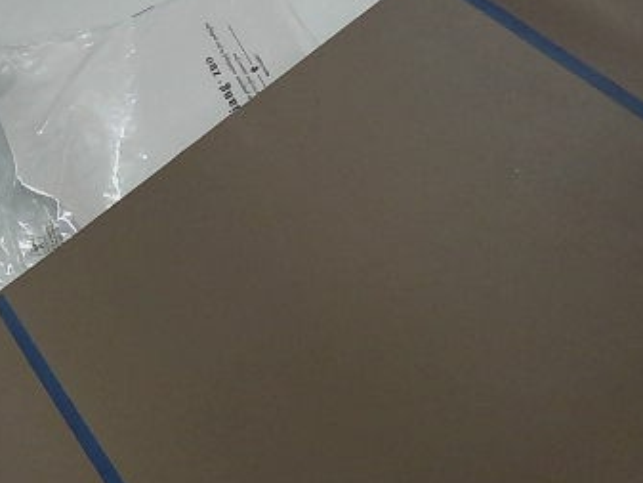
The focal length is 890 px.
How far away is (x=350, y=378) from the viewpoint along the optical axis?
1.750 feet

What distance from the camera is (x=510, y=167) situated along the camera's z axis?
0.59m

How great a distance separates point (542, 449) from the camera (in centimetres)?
49.2

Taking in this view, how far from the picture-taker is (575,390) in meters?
0.51

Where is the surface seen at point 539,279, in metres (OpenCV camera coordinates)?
(0.128, 0.023, 0.543)

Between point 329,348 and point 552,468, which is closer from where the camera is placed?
point 552,468

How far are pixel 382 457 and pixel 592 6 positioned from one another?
1.134 ft

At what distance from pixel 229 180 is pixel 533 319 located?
8.95 inches

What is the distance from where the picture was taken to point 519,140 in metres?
0.60

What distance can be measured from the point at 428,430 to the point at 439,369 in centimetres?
3.8

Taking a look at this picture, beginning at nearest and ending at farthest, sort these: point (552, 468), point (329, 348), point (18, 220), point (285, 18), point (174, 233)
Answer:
point (552, 468) → point (329, 348) → point (174, 233) → point (18, 220) → point (285, 18)

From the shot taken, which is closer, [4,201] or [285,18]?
[4,201]

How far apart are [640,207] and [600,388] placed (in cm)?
12.0

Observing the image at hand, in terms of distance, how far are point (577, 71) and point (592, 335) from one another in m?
0.19

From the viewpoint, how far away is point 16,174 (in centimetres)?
74.6

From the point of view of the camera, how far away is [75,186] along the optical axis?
2.428 ft

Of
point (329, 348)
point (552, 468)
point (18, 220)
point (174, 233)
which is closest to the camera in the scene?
point (552, 468)

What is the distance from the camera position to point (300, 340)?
0.55 m

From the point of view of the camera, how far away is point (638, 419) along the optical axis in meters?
0.49

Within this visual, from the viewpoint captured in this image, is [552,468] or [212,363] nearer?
[552,468]

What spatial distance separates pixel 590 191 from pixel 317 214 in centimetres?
17.0

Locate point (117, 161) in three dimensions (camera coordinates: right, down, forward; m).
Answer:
(-0.177, -0.070, 0.761)

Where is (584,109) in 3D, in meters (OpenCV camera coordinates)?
(0.168, -0.084, 0.597)
